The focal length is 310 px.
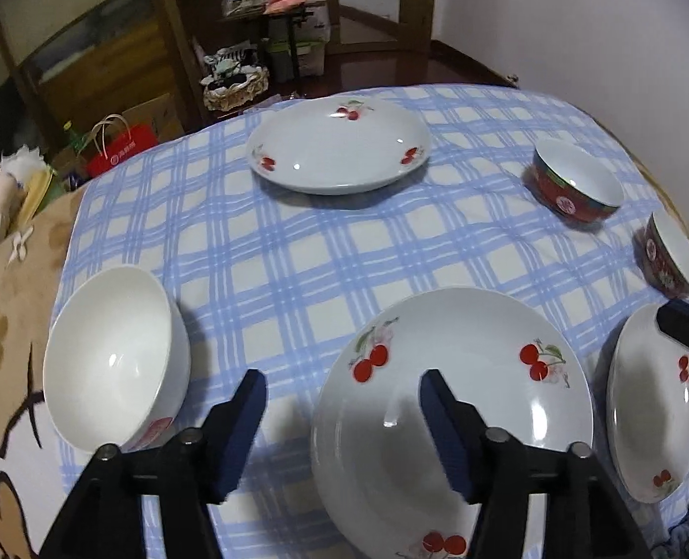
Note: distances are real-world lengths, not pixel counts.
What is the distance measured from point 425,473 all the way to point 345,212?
20.8cm

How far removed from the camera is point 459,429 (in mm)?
76

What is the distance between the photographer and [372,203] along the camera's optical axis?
259 millimetres

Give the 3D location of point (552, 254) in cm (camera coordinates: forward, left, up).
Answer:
(22.7, -18.5, 2.5)

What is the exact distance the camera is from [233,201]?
0.902 feet

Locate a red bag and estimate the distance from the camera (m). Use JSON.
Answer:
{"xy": [121, 146], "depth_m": 0.660}

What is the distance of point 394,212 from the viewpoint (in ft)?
0.830

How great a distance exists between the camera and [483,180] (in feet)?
0.883

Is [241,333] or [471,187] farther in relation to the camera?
[471,187]

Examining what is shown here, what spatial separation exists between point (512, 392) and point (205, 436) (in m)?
0.192

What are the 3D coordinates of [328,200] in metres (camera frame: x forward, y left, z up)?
(0.264, 0.014, 0.070)

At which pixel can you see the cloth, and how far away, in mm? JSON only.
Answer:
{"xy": [299, 281], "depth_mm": 226}

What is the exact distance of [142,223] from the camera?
27.0 cm

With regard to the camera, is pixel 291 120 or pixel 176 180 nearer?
pixel 176 180

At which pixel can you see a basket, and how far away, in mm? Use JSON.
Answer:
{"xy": [237, 86], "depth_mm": 928}

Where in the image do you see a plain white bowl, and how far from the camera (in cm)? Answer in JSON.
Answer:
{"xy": [111, 356], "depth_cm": 19.4}

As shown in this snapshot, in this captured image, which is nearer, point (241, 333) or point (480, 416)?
point (480, 416)

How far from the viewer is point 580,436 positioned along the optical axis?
138 millimetres

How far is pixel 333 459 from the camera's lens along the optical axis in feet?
0.484

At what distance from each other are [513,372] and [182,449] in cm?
20.2

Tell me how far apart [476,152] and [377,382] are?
0.271 meters
